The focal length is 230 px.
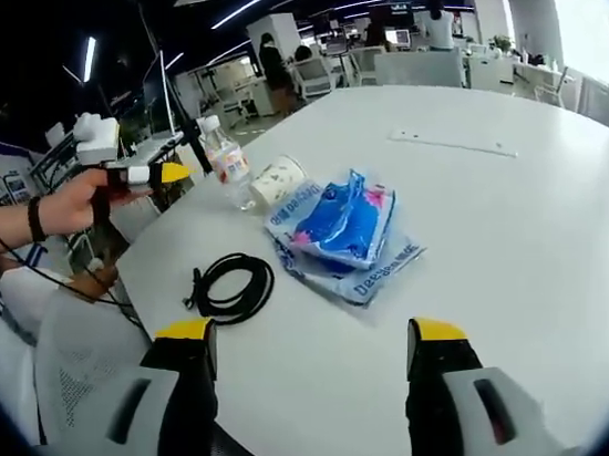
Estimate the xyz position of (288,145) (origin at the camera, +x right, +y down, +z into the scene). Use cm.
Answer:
(-4.3, -21.9, 59.1)

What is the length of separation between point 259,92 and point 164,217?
3.946 m

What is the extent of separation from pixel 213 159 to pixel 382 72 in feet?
3.365

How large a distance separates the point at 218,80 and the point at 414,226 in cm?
544.0

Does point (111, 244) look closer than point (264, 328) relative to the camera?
No

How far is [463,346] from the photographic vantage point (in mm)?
70

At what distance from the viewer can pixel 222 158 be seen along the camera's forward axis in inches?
13.45

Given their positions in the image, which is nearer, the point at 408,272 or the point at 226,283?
the point at 408,272

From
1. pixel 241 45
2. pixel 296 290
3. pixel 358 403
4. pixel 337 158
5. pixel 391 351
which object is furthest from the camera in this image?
pixel 241 45

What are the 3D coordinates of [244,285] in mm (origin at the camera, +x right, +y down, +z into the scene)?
(-77, 73, 286)

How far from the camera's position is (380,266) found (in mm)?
232

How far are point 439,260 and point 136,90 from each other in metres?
5.918

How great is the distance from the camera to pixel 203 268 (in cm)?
33.2

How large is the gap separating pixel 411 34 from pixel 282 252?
3515 millimetres

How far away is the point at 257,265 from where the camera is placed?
29.6cm

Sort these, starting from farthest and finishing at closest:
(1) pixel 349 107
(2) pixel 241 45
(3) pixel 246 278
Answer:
(2) pixel 241 45 > (1) pixel 349 107 > (3) pixel 246 278

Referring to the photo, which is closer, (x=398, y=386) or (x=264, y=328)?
(x=398, y=386)

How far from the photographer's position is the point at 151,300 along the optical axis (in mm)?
307

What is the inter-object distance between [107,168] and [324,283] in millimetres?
314

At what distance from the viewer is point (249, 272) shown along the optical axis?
0.300 meters

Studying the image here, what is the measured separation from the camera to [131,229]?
57.81 inches

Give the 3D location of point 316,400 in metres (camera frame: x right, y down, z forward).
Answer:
(0.010, 0.151, 0.164)

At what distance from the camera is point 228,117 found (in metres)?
4.071
